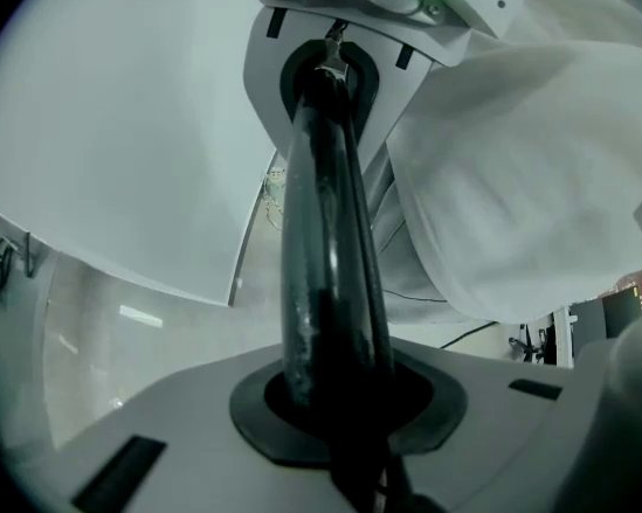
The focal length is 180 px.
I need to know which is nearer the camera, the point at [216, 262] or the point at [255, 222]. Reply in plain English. Comparing the point at [216, 262] with the point at [255, 222], the nearer to the camera is the point at [216, 262].
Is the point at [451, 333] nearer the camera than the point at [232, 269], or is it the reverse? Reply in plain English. Of the point at [451, 333] and the point at [232, 269], the shallower in depth is the point at [232, 269].
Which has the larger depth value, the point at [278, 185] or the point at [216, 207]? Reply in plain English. When the point at [278, 185] and the point at [216, 207] are compared by camera distance, the farther is the point at [278, 185].
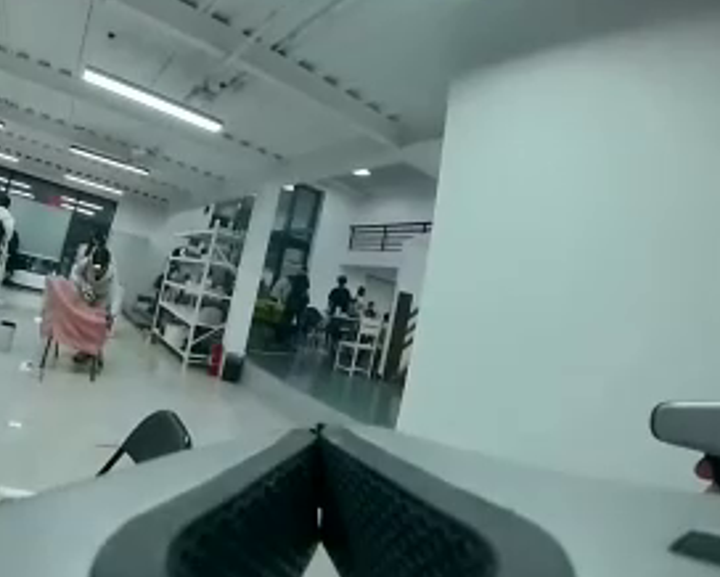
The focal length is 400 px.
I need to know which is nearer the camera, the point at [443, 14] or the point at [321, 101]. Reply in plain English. Comparing the point at [443, 14] with the point at [321, 101], the nearer to the camera is the point at [443, 14].
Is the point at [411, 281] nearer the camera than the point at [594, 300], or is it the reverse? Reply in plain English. Of the point at [411, 281] and the point at [594, 300], the shallower in depth is the point at [594, 300].
